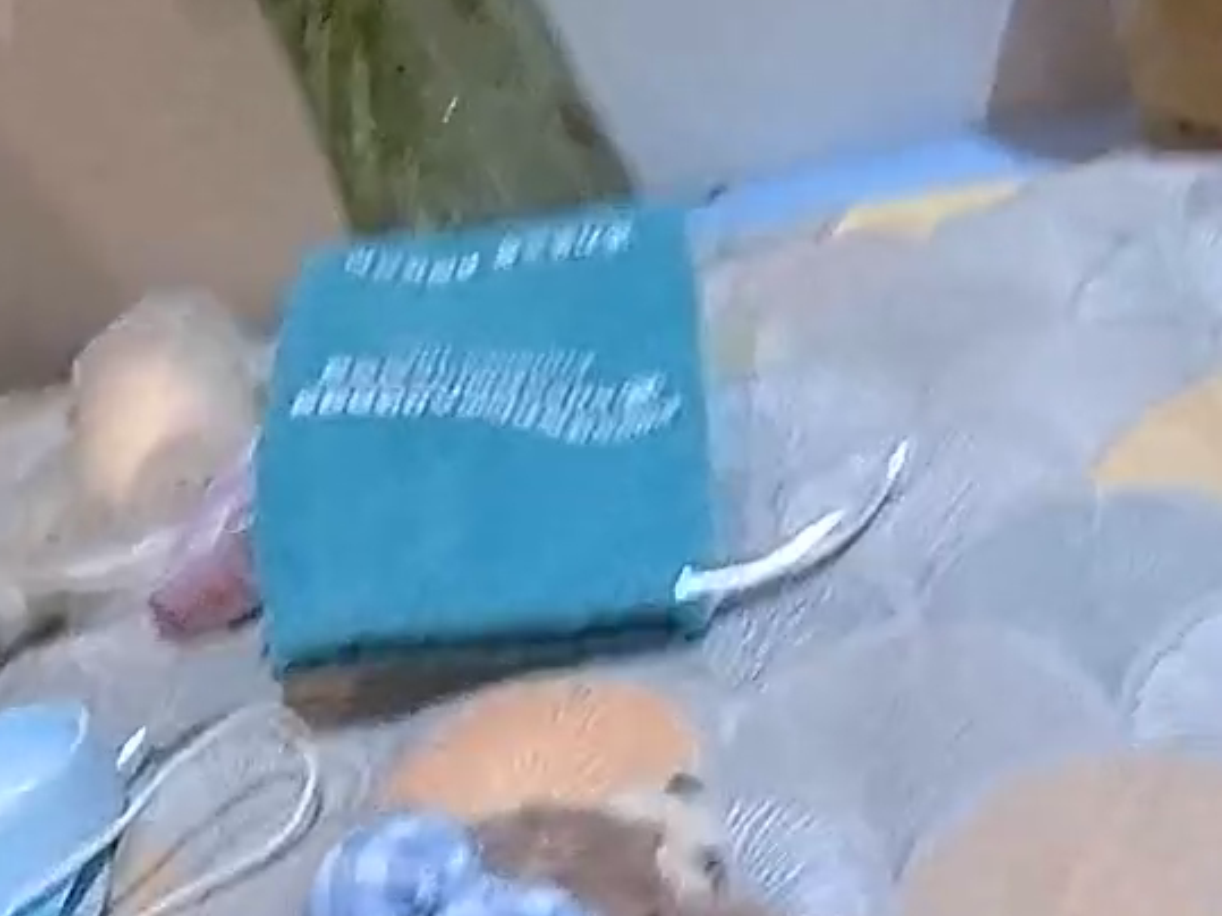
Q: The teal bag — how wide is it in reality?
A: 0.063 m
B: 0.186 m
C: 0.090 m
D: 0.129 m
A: C
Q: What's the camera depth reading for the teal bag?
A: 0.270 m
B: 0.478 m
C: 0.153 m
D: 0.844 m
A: A
